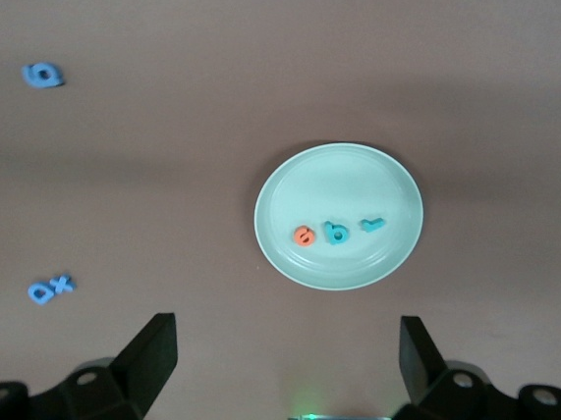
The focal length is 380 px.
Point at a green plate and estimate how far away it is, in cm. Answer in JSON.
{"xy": [346, 184], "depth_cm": 45.1}
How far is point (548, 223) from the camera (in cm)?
48.1
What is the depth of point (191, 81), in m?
0.405
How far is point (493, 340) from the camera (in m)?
0.565
